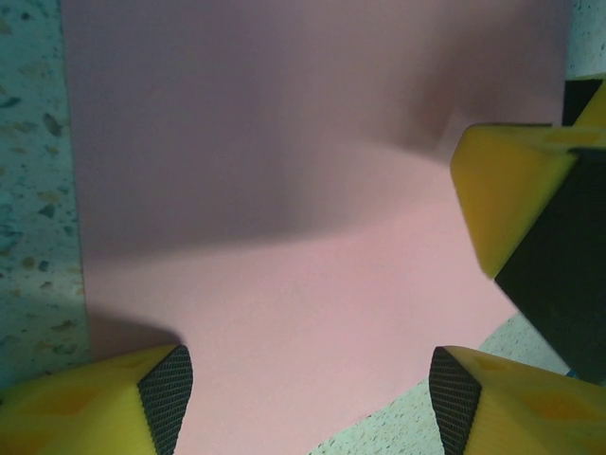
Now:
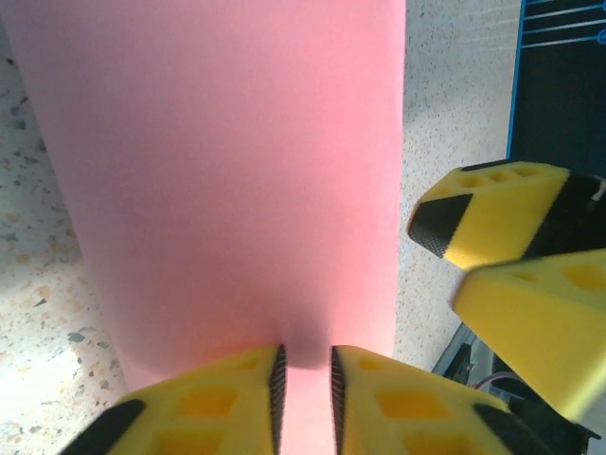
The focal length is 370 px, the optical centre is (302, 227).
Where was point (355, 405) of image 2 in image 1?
on the gripper
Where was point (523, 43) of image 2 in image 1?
out of view
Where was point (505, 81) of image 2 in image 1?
out of view
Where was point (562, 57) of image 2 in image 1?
out of view
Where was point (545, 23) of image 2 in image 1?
out of view
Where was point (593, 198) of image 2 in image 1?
out of view
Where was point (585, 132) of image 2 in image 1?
out of view
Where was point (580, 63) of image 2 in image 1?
out of view
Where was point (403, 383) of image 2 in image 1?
on the gripper
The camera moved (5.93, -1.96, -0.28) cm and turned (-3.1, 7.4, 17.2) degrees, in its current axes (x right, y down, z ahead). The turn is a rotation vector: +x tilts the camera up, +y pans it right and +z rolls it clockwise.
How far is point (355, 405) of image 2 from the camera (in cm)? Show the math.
Same point in image 1: it moves with the camera, so can't triangulate
Depth ≈ 6.2 cm
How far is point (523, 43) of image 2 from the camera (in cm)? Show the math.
Same point in image 1: out of view, so can't triangulate
Depth ≈ 54.0 cm
